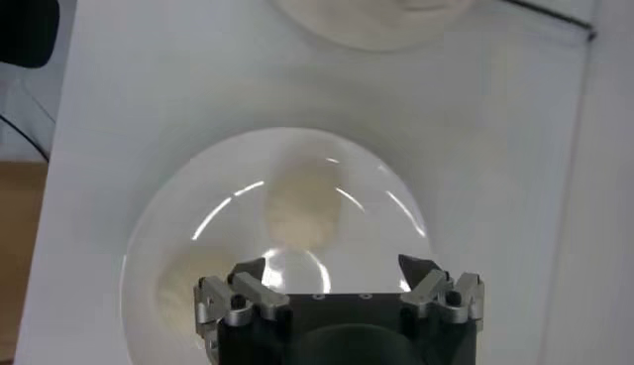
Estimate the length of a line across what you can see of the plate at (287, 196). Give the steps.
Actual size: about 28.3 cm
Opposite edges: (121, 287), (402, 182)
Size in the image = sqrt((402 - 121)^2 + (287 - 182)^2) = 300 px
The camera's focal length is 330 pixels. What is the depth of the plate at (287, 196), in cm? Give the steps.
Depth = focal length * actual size / size in the image = 330 * 28.3 / 300 = 31.1 cm
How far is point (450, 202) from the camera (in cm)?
38.7
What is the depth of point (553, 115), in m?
0.419
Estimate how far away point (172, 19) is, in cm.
31.1
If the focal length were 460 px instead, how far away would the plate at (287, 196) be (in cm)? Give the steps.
Depth = focal length * actual size / size in the image = 460 * 28.3 / 300 = 43.4 cm
